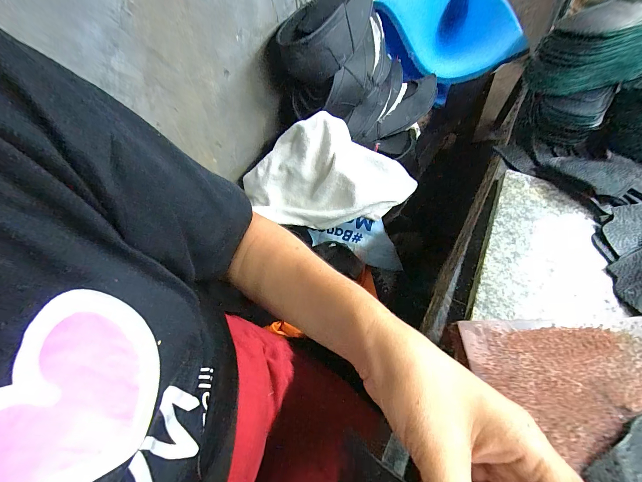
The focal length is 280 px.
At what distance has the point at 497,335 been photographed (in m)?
0.23

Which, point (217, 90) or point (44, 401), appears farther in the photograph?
point (217, 90)

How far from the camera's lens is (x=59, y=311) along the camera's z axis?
0.15m

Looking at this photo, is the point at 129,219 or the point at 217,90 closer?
the point at 129,219

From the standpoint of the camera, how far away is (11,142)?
13.0 centimetres

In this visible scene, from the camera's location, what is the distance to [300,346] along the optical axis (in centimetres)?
48.9

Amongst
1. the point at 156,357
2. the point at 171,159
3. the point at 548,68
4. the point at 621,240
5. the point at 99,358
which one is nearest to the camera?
the point at 99,358

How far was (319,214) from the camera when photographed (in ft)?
1.78

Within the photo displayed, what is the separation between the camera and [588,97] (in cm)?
38.5

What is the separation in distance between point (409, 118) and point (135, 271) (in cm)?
72.5

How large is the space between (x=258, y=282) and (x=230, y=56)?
462mm

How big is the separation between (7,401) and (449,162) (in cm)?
86.6

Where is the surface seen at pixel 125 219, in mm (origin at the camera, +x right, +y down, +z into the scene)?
(-124, -14, 177)

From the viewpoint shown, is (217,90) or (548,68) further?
(217,90)

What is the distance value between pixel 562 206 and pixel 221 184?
384 millimetres

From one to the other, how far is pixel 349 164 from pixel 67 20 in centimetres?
41.0

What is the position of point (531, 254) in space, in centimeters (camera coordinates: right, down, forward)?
(22.2, 1.5, 29.3)

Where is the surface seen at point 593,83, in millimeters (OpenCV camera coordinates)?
(360, -207, 367)

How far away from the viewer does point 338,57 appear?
21.02 inches

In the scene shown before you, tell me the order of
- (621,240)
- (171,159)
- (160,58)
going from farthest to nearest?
(160,58)
(621,240)
(171,159)

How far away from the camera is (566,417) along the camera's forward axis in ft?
0.64

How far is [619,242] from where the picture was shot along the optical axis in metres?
0.29

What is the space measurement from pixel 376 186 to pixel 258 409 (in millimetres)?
389
